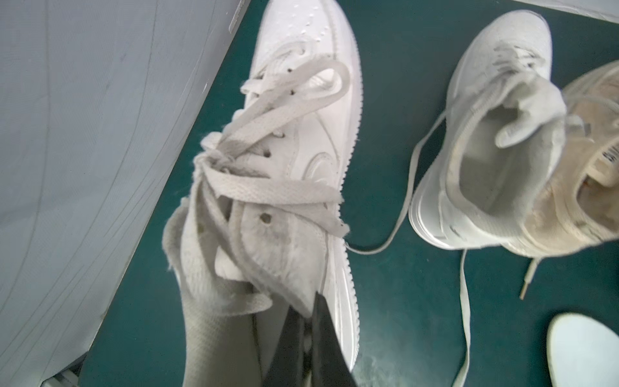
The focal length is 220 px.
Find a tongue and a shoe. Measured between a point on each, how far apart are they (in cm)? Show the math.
Tongue: at (536, 98), depth ≈ 16.1 cm
Shoe: at (254, 213), depth ≈ 9.5 cm
Offset in the image plane ≈ 20.7 cm
Depth offset = 16.1 − 9.5 = 6.6 cm
Distance = √(offset in the image plane² + depth offset²) = √(20.7² + 6.6²) = 21.7 cm
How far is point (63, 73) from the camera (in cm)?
20.7
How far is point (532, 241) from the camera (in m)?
0.210
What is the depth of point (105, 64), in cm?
23.7
